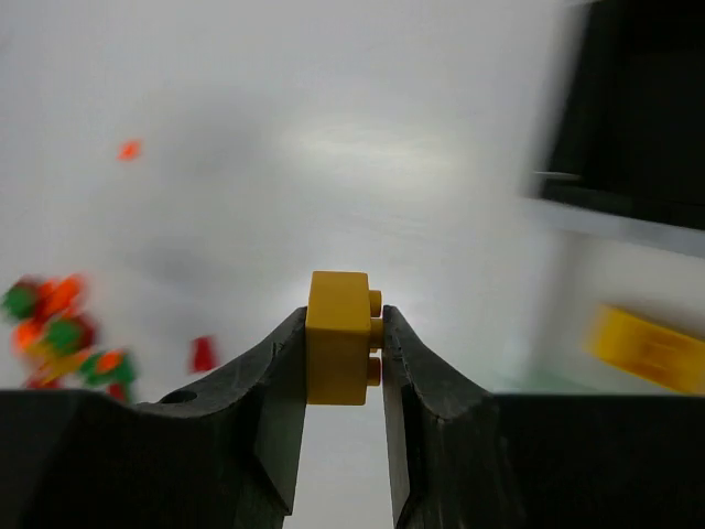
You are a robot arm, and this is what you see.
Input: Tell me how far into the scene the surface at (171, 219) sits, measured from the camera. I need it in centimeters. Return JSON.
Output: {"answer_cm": 42.1}
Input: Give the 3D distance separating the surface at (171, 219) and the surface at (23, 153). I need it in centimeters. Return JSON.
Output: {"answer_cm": 25.4}
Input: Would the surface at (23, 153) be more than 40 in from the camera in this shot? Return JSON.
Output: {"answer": false}
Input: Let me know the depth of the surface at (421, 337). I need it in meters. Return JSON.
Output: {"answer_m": 0.324}
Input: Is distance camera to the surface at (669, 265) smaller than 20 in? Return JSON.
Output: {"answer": true}
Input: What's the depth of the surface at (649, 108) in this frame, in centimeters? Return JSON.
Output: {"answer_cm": 24.3}
